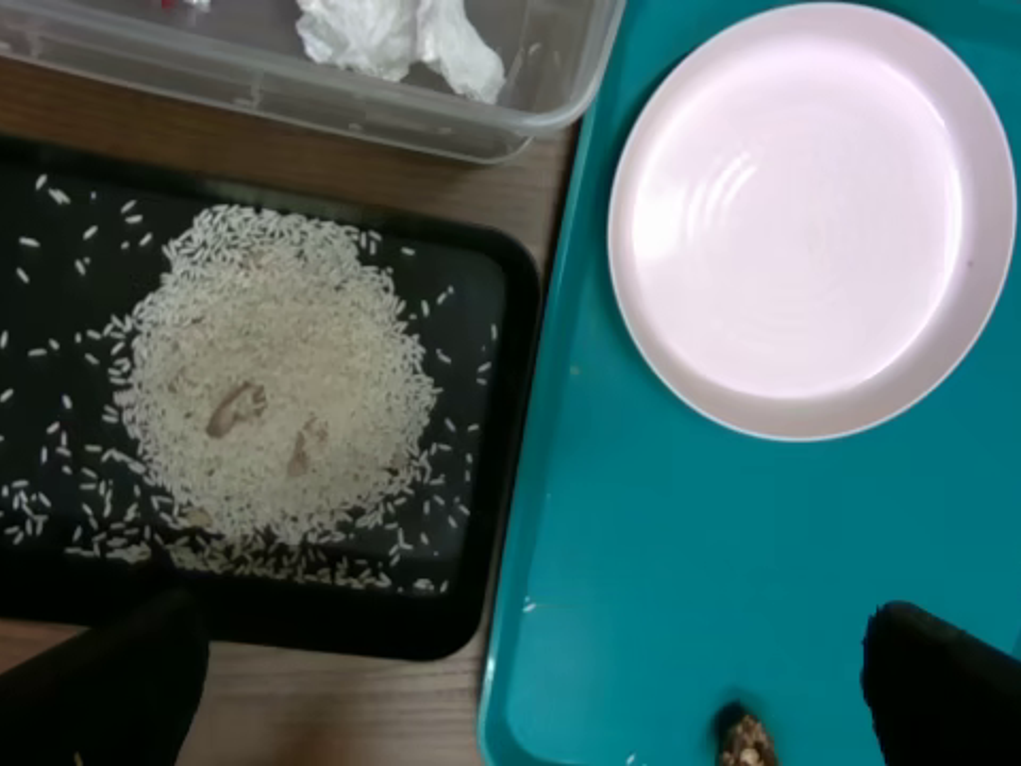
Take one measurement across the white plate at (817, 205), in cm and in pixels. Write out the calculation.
True size ≈ 18.8 cm
Opposite edges: (659, 374), (965, 68)
Size in pixels = √((965 - 659)² + (374 - 68)²) = 433 px
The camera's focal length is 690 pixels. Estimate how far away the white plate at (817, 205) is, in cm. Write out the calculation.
Distance from the camera = focal length · true size / size in pixels = 690 · 18.8 / 433 = 30.0 cm
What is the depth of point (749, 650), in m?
0.357
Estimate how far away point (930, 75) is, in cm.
30.3
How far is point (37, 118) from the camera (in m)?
0.277
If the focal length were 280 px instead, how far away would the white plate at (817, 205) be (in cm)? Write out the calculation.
Distance from the camera = focal length · true size / size in pixels = 280 · 18.8 / 433 = 12.2 cm
